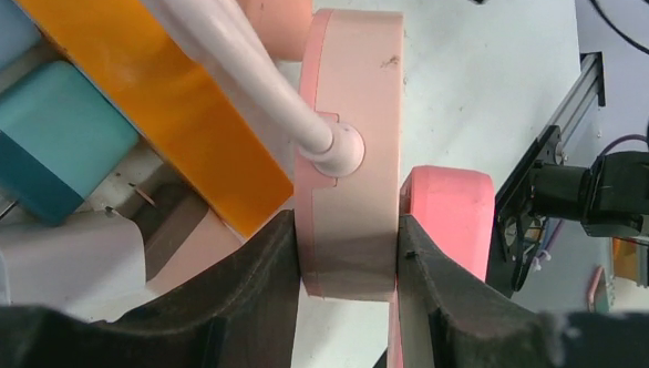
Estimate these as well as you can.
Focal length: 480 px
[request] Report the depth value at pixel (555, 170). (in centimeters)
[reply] about 52.1 centimeters
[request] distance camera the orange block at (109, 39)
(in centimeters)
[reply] about 16.0 centimeters
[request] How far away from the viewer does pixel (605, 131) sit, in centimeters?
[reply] about 76.8 centimeters
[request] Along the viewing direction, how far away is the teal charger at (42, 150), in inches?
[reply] about 6.6 inches
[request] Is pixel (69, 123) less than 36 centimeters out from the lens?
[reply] yep
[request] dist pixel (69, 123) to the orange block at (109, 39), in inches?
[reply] about 1.4 inches
